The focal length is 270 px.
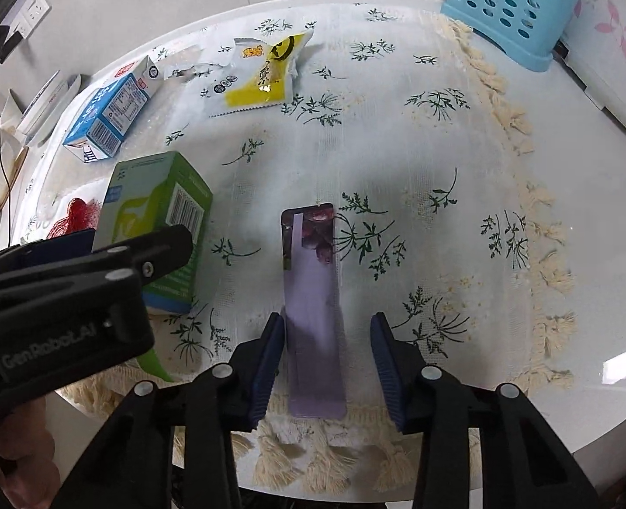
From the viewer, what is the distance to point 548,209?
12.6 centimetres

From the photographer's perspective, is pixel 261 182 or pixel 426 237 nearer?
pixel 426 237

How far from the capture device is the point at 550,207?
126 mm

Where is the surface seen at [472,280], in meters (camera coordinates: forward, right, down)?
(0.116, 0.079, 0.013)

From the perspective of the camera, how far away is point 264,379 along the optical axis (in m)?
0.08

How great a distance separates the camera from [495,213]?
0.12 metres

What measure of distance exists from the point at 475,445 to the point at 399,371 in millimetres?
85

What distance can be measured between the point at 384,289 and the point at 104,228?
0.473 feet

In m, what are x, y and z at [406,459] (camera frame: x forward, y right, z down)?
(0.099, 0.045, 0.102)

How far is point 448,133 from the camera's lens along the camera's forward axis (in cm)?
14.1

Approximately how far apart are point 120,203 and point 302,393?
128 mm

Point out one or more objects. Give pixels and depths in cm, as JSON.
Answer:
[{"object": "floral tablecloth", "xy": [432, 188], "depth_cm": 13.4}, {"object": "slim purple box", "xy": [312, 284], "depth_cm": 12.8}]

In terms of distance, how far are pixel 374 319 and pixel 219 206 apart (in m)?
0.11

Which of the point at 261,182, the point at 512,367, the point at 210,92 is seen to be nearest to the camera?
the point at 512,367

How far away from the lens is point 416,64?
6.60 inches

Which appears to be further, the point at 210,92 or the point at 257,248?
the point at 210,92

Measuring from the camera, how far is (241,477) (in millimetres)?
109

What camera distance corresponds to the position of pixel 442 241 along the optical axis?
0.13 metres
